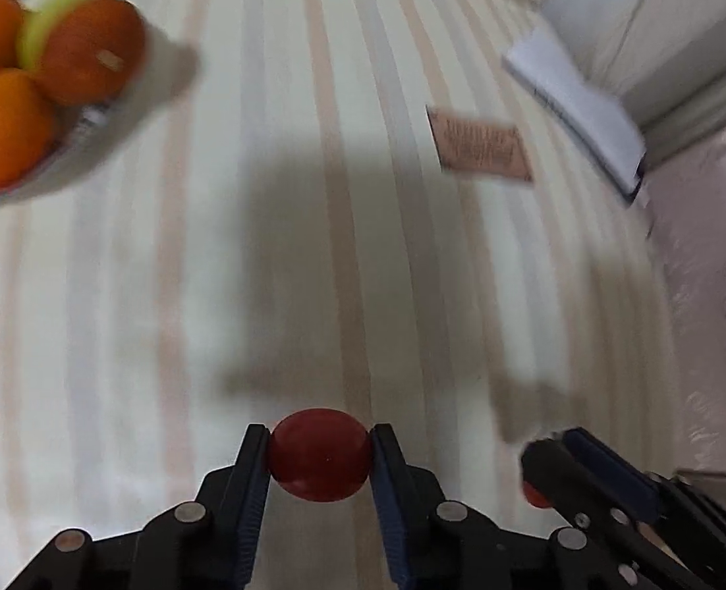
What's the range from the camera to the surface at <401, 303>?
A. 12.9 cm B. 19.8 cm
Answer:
B.
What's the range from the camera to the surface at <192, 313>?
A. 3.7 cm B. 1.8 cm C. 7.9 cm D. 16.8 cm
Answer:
D.
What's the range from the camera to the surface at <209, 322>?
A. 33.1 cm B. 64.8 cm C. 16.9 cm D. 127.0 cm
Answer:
C.
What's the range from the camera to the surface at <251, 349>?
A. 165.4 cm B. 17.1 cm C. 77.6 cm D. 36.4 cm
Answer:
B.
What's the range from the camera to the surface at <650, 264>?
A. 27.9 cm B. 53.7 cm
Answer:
A.
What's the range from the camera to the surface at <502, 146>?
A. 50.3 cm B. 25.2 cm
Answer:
B.
